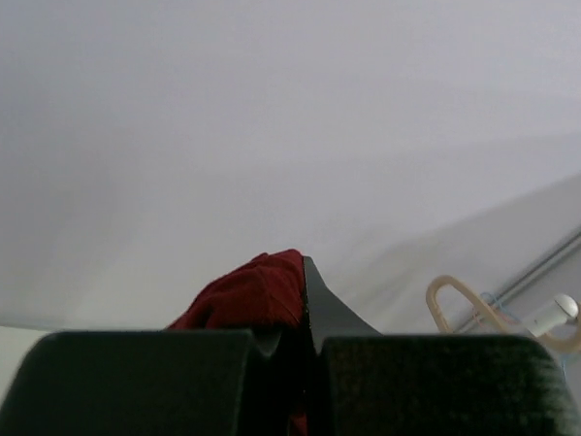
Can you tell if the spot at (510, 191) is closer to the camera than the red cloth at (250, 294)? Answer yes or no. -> no
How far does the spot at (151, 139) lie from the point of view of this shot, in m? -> 0.492 m
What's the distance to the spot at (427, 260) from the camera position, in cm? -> 82.2 cm
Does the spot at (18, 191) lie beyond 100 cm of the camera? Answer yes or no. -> no
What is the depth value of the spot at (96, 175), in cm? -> 50.8 cm
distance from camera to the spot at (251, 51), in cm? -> 44.4 cm
